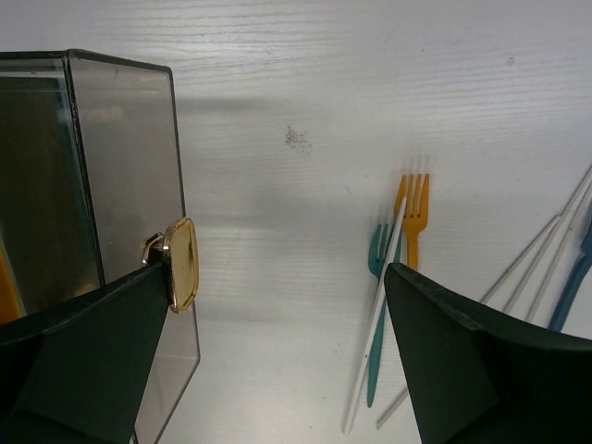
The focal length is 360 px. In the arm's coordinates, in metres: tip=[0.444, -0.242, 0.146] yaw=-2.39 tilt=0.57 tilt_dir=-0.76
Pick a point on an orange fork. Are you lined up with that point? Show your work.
Orange fork: at (416, 212)
Going straight down, the gripper lands at: (292, 200)
Gap right in the image ~ 0.088 m
Gap up in the image ~ -0.006 m
Image right, in the arm's axes = (cos(yaw), sin(yaw)) = (cos(-2.39), sin(-2.39)) = (-0.731, -0.683)
Image up, in the arm's axes = (-sin(yaw), cos(yaw)) = (0.683, -0.731)
Move = gap right * image right + gap up * image up = 0.088 * (-0.731, -0.683) + (-0.006) * (0.683, -0.731) = (-0.068, -0.056) m
Goal = tip + move = (0.444, -0.242) + (-0.068, -0.056) = (0.376, -0.298) m
Distance to move = sqrt((-0.068)**2 + (-0.056)**2) = 0.088 m
Lined up (within 0.02 m)? 0.088 >= 0.02, so no
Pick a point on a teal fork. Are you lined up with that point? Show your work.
Teal fork: at (376, 253)
Going straight down, the gripper lands at: (292, 200)
Gap right in the image ~ 0.064 m
Gap up in the image ~ -0.039 m
Image right, in the arm's axes = (cos(yaw), sin(yaw)) = (cos(-2.39), sin(-2.39)) = (-0.731, -0.683)
Image up, in the arm's axes = (-sin(yaw), cos(yaw)) = (0.683, -0.731)
Move = gap right * image right + gap up * image up = 0.064 * (-0.731, -0.683) + (-0.039) * (0.683, -0.731) = (-0.073, -0.015) m
Goal = tip + move = (0.444, -0.242) + (-0.073, -0.015) = (0.371, -0.257) m
Distance to move = sqrt((-0.073)**2 + (-0.015)**2) = 0.075 m
Lined up (within 0.02 m)? 0.075 >= 0.02, so no
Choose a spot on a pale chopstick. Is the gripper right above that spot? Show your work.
Pale chopstick: at (352, 404)
Going straight down, the gripper lands at: (292, 200)
Gap right in the image ~ 0.054 m
Gap up in the image ~ -0.184 m
Image right, in the arm's axes = (cos(yaw), sin(yaw)) = (cos(-2.39), sin(-2.39)) = (-0.731, -0.683)
Image up, in the arm's axes = (-sin(yaw), cos(yaw)) = (0.683, -0.731)
Move = gap right * image right + gap up * image up = 0.054 * (-0.731, -0.683) + (-0.184) * (0.683, -0.731) = (-0.165, 0.098) m
Goal = tip + move = (0.444, -0.242) + (-0.165, 0.098) = (0.279, -0.144) m
Distance to move = sqrt((-0.165)**2 + 0.098**2) = 0.192 m
Lined up (within 0.02 m)? 0.192 >= 0.02, so no
